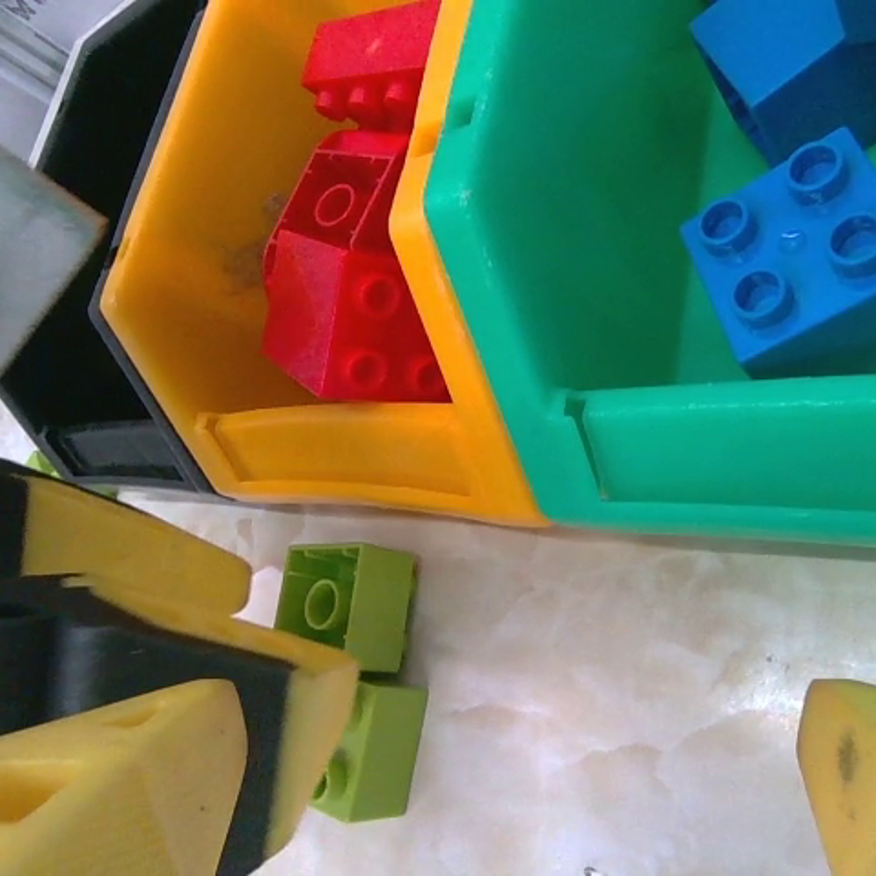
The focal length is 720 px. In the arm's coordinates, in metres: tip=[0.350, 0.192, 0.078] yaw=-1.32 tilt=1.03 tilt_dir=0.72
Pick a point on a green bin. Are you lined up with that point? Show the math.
Green bin: at (811, 455)
Going straight down, the gripper lands at: (722, 731)
Offset right in the image ≈ 0.036 m
Offset up in the image ≈ 0.036 m
Image right, in the arm's axes = (cos(yaw), sin(yaw)) = (cos(-1.32), sin(-1.32)) = (0.248, -0.969)
Image up, in the arm's axes = (-sin(yaw), cos(yaw)) = (0.969, 0.248)
Move = offset right * image right + offset up * image up = 0.036 * (0.248, -0.969) + 0.036 * (0.969, 0.248) = (0.044, -0.026) m
New position = tip + move = (0.350, 0.192) + (0.044, -0.026) = (0.394, 0.166) m
Length of the move = sqrt(0.044^2 + (-0.026)^2) = 0.051 m
Lined up (within 0.02 m)? 0.051 >= 0.02, so no
